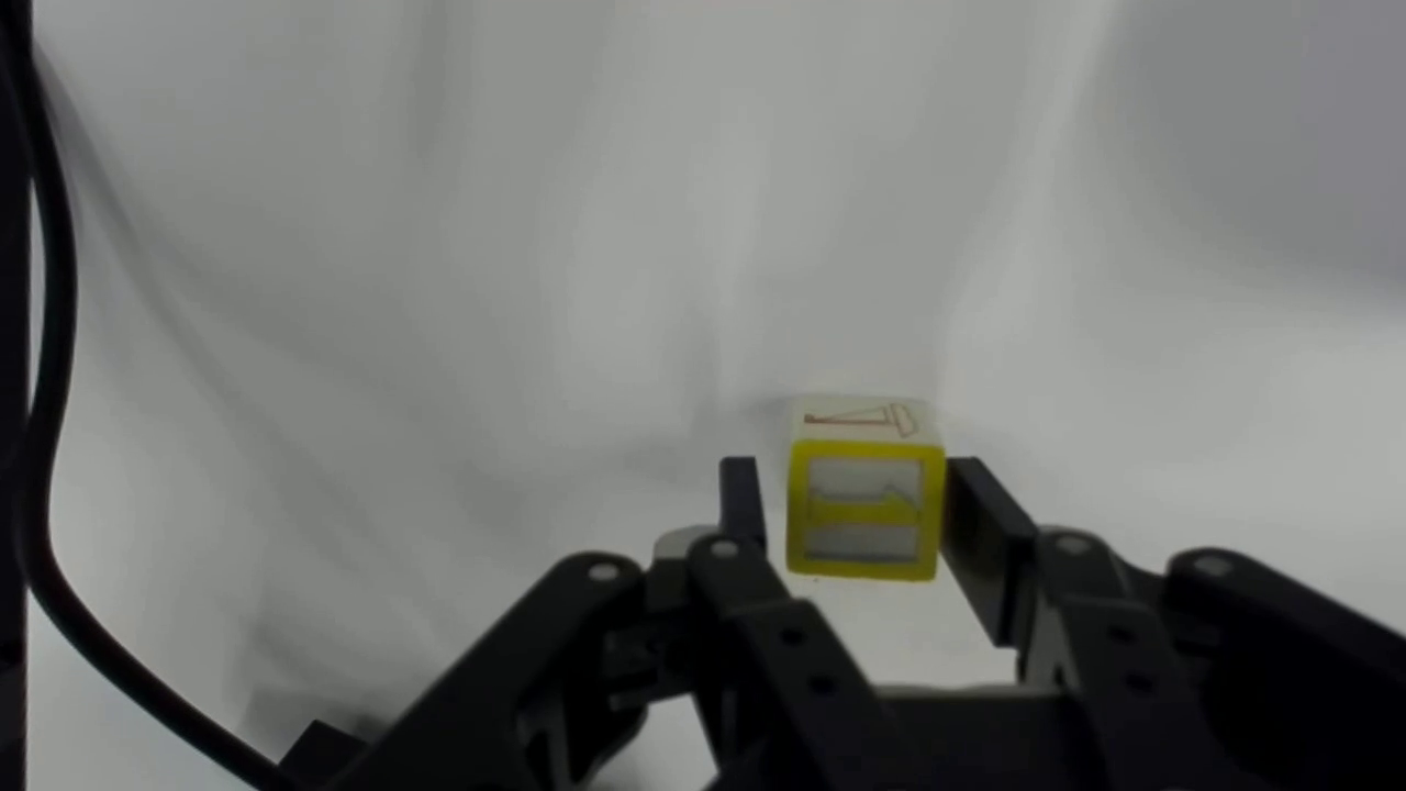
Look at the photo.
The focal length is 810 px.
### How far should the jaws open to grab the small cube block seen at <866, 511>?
About 3.1 centimetres.

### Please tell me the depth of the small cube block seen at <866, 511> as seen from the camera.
About 15.8 centimetres.

